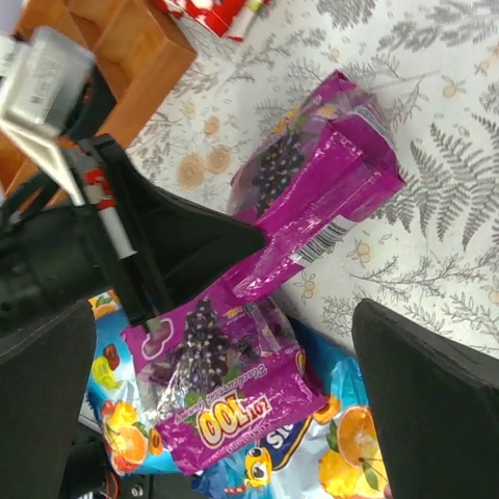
> After a forward step of 7 cm, would the gripper's fingertips sit short of the magenta grape bag at (x=317, y=179)? (Y/N)
Y
> Hey, the gripper's getting a bit close to the magenta grape bag at (x=317, y=179) — which way should it scoot sideways to line up?
Right
> Tell me: which way should the gripper move sideways to line up with the blue candy bag at (x=317, y=460), left or right?
Right
